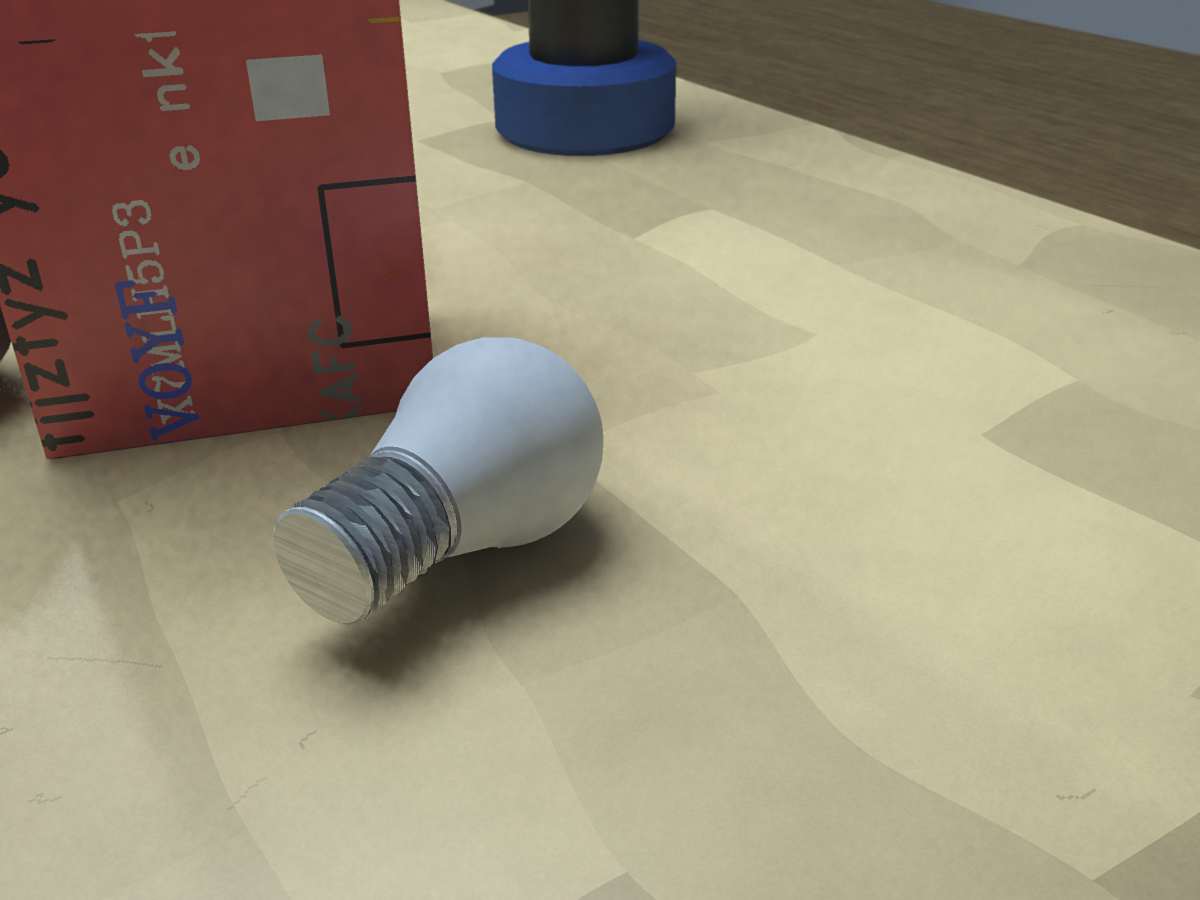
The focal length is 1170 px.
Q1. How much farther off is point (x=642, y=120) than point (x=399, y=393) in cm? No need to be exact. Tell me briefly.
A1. It's 19 cm deeper.

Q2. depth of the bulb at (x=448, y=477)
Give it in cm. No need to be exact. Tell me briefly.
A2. The bulb at (x=448, y=477) sits about 23 cm away.

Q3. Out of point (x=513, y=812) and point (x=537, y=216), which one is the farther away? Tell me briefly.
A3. Point (x=537, y=216) is further away.

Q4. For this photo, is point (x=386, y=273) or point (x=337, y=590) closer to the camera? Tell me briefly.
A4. It's point (x=337, y=590).

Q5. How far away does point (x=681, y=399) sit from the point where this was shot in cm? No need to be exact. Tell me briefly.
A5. It's about 32 cm away.

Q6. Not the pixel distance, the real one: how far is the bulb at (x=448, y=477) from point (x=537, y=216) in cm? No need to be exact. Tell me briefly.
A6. I'd say 24 cm.

